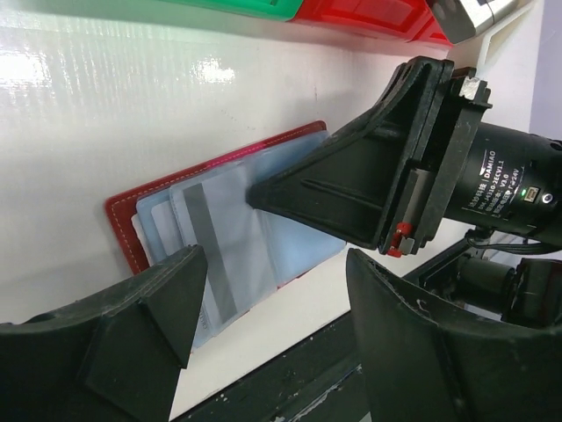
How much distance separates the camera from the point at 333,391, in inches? About 12.5 in.
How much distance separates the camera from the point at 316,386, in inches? About 11.9 in.
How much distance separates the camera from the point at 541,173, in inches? About 6.7 in.
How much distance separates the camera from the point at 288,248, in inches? About 9.6 in.
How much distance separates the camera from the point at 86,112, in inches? About 6.1 in.
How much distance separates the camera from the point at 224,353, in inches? About 9.0 in.
